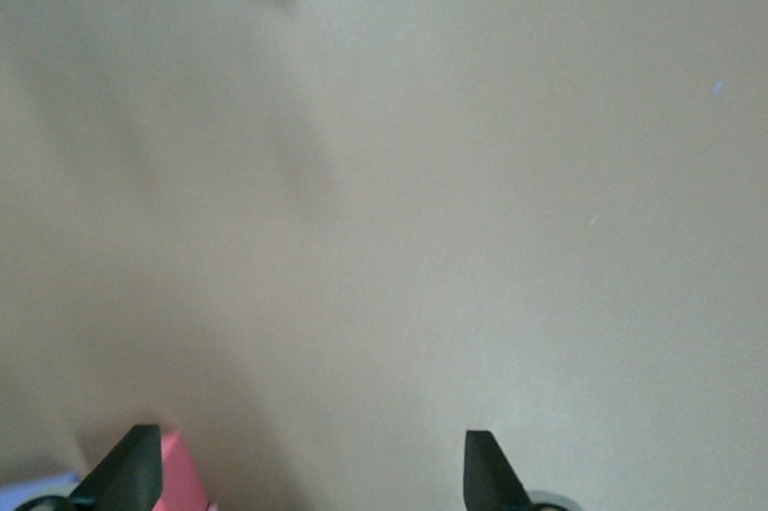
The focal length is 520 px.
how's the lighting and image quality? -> dim and a bit blurry, with soft shadows
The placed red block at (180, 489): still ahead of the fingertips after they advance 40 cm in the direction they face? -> no
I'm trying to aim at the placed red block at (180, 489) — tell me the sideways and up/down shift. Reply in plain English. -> 10.2 cm left and 10.7 cm down to line up with the placed red block at (180, 489).
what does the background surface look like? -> a plain, greyish-beige surface
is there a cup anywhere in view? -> no, there's no cup in view.
